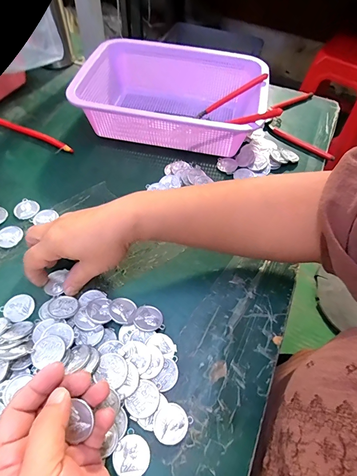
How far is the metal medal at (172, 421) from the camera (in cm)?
25.9
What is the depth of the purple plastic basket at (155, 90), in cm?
46.8
